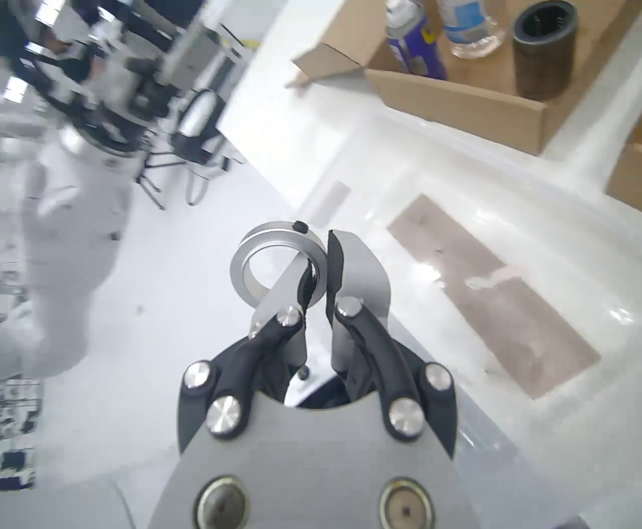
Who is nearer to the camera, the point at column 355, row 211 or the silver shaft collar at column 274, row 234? The silver shaft collar at column 274, row 234
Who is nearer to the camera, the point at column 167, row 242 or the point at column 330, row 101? The point at column 330, row 101
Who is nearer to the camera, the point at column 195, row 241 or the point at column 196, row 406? The point at column 196, row 406
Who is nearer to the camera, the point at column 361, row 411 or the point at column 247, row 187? The point at column 361, row 411
